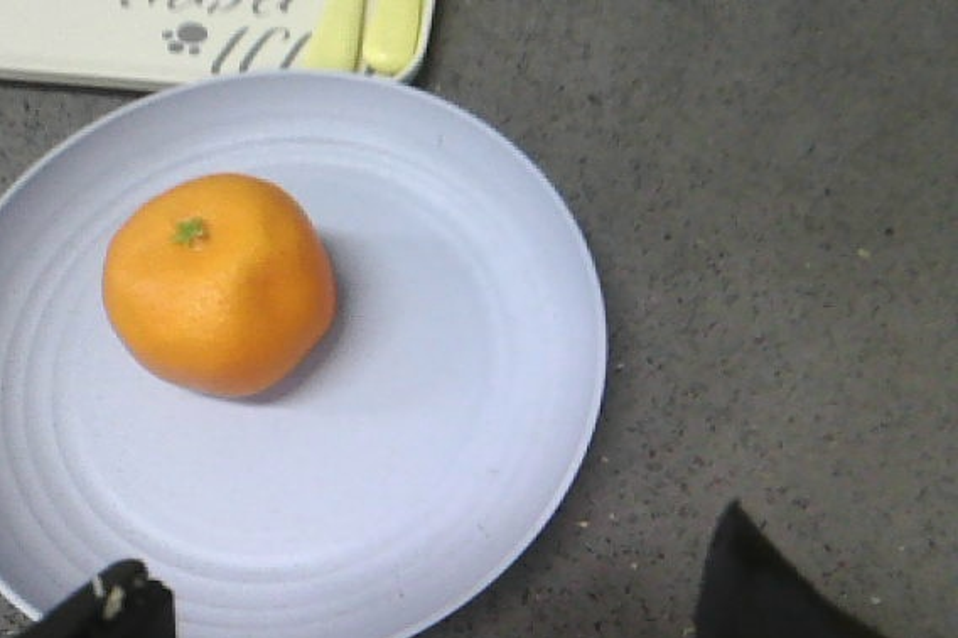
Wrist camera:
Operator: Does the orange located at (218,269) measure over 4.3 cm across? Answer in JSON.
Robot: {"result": true}
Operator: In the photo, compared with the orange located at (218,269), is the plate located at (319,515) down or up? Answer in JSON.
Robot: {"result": "down"}
